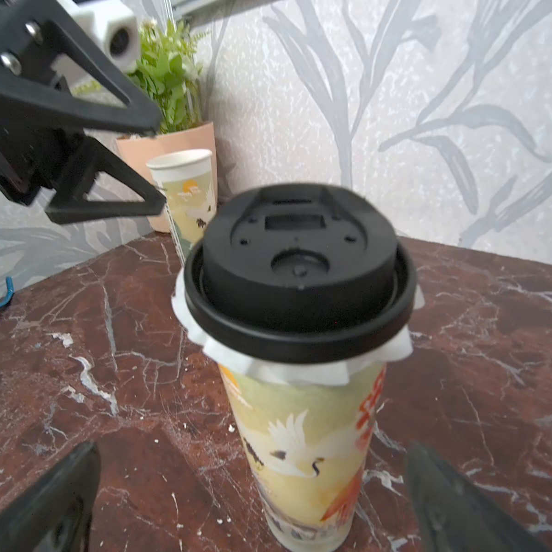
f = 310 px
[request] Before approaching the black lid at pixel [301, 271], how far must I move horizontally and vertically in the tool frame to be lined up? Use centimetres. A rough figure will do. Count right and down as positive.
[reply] (2, -4)
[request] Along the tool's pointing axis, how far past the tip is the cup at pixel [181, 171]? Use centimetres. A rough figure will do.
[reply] 34
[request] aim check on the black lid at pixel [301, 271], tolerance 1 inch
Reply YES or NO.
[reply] NO
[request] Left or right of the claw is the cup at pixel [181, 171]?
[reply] left
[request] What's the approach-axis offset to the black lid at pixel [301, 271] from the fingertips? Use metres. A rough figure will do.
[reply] 0.03
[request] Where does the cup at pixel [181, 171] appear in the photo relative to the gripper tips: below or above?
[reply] above
